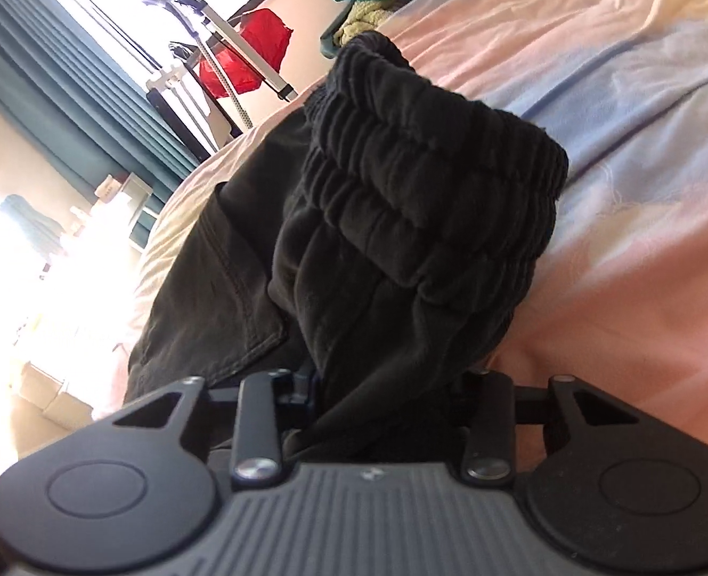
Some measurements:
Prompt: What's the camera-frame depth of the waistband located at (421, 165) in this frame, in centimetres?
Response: 8.3 cm

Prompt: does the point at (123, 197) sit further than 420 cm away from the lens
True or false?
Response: False

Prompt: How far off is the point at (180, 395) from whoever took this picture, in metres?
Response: 0.079 m

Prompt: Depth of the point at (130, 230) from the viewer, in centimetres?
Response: 171.5 cm

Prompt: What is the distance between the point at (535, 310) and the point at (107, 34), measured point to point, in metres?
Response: 2.311 m

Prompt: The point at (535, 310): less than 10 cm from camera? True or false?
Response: False

